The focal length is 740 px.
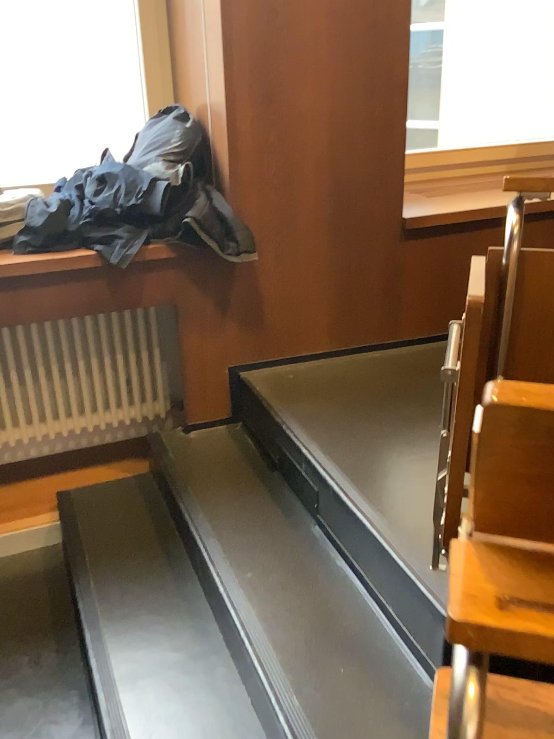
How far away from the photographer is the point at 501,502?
60 cm

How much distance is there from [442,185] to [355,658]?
214cm

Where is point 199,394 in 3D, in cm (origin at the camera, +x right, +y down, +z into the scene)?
(-26, 8, 250)

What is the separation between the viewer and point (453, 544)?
0.60 metres

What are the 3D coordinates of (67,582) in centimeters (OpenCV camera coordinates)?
(-64, 65, 224)

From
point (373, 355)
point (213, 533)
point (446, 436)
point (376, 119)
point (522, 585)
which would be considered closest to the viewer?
point (522, 585)

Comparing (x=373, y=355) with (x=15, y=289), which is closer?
(x=15, y=289)

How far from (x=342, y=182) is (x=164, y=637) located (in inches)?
57.3

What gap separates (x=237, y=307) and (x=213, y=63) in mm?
731

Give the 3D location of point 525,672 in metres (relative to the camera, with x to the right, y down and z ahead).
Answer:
(0.23, 0.28, 0.69)

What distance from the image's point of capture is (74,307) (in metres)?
2.20

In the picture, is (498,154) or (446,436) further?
(498,154)

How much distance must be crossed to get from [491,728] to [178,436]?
6.37ft

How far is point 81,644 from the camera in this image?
1.91 metres

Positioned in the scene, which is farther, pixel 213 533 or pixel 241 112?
pixel 241 112

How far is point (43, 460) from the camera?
2.75 m

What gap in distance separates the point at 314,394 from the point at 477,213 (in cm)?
90

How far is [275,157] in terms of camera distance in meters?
2.28

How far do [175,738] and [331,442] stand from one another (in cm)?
84

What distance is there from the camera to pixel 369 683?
149 centimetres

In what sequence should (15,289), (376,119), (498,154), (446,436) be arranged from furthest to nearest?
(498,154) → (376,119) → (15,289) → (446,436)

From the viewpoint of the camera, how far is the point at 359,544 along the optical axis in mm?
1685

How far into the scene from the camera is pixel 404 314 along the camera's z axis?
8.75 ft
